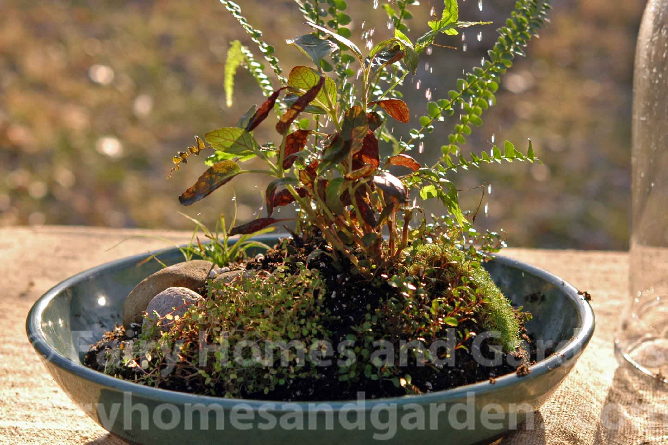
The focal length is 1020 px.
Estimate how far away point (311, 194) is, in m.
0.479
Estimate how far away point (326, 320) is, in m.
0.480
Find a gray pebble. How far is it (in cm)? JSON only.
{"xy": [168, 305], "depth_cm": 52.3}
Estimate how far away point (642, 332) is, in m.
0.681
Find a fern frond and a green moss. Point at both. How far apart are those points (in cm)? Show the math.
Fern frond: at (487, 157), depth ≈ 49.2 cm
Green moss: at (467, 282), depth ≈ 50.3 cm
Offset in the image plane ≈ 6.1 cm
Depth offset = 50.3 − 49.2 = 1.1 cm
Total distance = √(offset in the image plane² + depth offset²) = √(6.1² + 1.1²) = 6.2 cm
